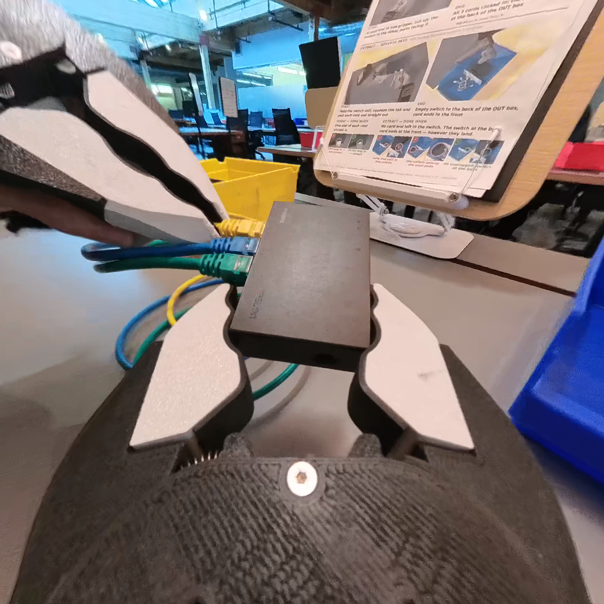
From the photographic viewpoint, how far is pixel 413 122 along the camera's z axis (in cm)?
36.8

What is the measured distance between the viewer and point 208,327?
0.095 meters

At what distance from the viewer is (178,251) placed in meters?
0.132

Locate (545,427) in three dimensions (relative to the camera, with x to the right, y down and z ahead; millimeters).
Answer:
(146, 75, 152)

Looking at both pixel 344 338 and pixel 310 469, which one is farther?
pixel 344 338

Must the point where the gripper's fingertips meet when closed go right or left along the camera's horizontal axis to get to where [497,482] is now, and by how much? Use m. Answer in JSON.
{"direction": "right", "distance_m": 0.041}

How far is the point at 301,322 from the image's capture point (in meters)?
0.097

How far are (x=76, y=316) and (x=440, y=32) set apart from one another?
59.1 cm

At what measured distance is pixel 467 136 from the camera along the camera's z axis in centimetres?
33.1

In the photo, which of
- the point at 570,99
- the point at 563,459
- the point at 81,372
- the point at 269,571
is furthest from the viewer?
the point at 570,99

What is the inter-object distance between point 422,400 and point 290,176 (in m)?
0.533

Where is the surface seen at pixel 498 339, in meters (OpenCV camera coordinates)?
(0.202, 0.039, 0.261)

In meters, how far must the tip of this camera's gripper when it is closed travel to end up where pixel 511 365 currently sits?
0.224

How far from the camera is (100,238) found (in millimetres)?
135

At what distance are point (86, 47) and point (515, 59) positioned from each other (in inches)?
17.15

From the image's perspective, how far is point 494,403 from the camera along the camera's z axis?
0.069 meters

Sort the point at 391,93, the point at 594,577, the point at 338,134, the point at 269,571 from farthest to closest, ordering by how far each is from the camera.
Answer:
the point at 338,134 > the point at 391,93 > the point at 594,577 > the point at 269,571

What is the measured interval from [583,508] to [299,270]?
214 mm

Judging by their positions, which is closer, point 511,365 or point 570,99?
point 511,365

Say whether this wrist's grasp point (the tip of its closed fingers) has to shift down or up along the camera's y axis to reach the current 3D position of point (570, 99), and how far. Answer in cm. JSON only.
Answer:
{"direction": "up", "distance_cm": 21.4}

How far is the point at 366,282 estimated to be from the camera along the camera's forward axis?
0.109m

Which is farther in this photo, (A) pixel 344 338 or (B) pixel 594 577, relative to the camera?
(B) pixel 594 577

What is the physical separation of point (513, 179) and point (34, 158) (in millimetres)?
423

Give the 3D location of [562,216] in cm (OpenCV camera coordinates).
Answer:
(287.0, -94.5, 279.3)

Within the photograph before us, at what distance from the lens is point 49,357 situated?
0.748ft

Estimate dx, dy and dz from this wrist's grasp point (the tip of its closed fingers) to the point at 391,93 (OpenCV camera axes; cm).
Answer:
(13.7, -31.1, 24.3)

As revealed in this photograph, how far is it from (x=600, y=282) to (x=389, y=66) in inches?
16.40
